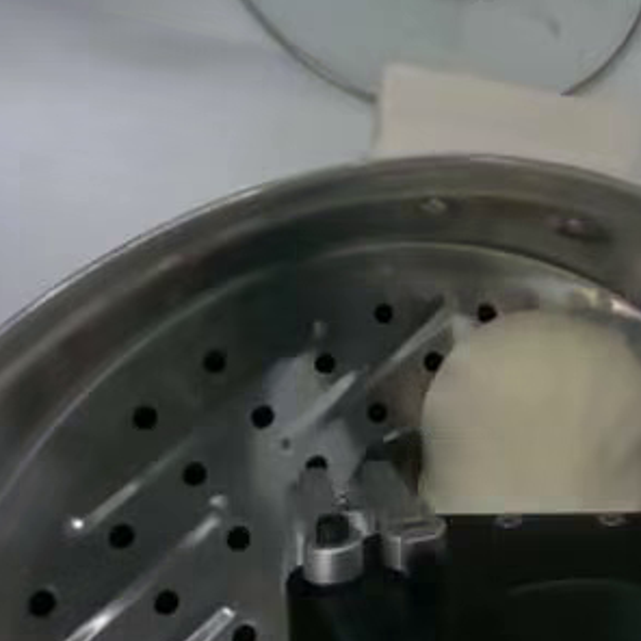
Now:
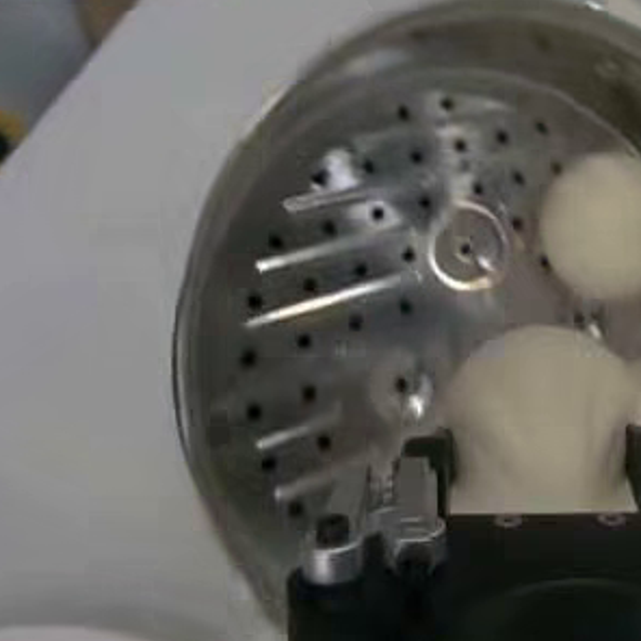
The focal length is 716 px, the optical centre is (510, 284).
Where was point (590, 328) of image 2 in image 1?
hidden
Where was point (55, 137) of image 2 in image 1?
out of view
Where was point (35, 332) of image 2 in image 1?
out of view
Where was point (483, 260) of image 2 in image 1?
hidden
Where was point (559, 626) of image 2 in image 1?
on the gripper
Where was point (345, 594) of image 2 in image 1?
on the gripper
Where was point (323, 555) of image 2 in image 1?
on the gripper
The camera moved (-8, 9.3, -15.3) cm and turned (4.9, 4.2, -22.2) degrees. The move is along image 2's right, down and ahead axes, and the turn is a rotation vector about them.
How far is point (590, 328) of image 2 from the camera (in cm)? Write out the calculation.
Match in image 1: hidden, so can't triangulate
Estimated depth ≈ 38.1 cm
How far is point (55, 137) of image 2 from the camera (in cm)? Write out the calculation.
Match in image 1: out of view, so can't triangulate
Estimated depth ≈ 41.9 cm
